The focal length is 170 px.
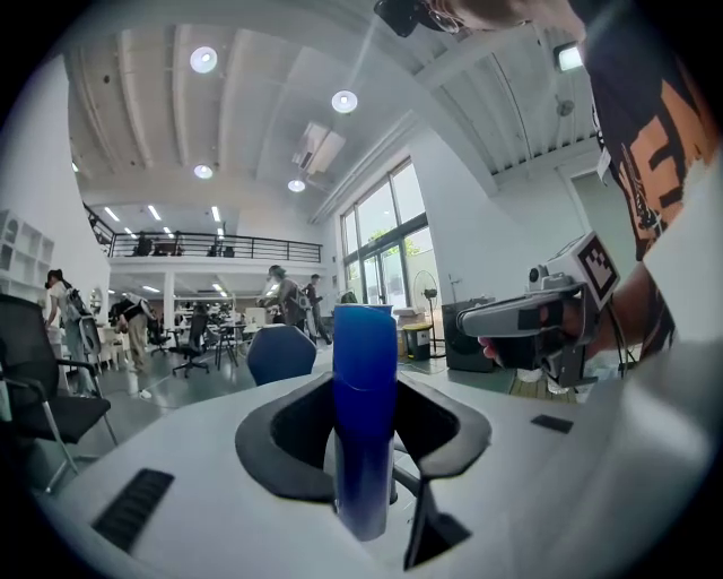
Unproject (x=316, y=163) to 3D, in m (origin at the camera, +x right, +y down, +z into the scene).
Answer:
(-1.369, -3.691, 4.295)

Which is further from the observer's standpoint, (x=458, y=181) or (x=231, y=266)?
(x=231, y=266)

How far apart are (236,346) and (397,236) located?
466.7 cm

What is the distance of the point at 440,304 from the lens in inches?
122.39

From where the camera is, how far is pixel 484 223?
226.0cm

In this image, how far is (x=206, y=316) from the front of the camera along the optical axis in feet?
7.461

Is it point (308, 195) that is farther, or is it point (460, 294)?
point (308, 195)

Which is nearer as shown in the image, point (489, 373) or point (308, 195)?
point (489, 373)

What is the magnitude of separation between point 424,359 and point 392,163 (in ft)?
15.415

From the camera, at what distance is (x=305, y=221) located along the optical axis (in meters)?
6.504

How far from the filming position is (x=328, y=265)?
6.347 meters

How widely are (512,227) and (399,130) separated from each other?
346.4 centimetres

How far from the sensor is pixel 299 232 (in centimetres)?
635.2

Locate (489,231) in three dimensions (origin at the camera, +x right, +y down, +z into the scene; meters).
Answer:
(1.950, -0.875, 2.203)

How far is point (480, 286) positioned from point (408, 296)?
171.4cm

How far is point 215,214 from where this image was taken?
5270 millimetres

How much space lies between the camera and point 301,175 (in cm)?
508.2
